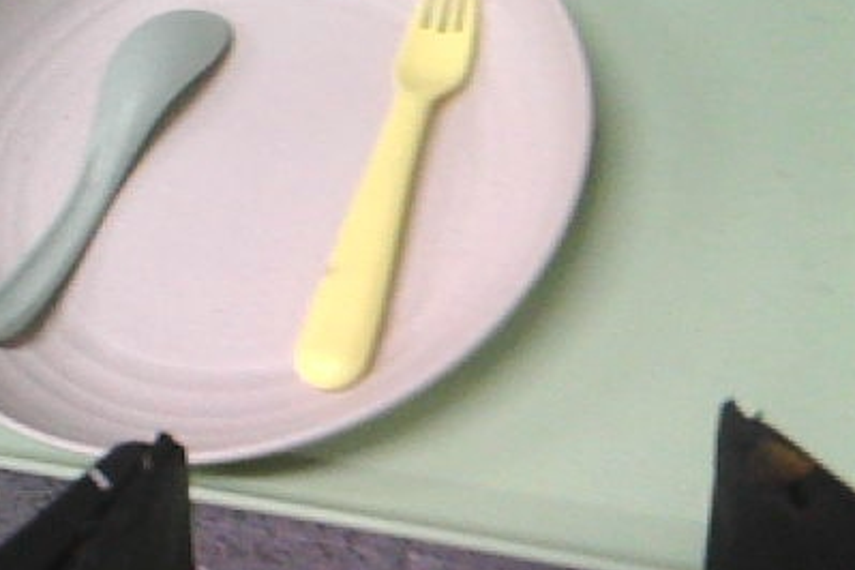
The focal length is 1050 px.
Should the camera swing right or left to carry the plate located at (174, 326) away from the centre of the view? Right
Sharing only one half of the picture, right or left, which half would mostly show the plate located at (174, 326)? Left
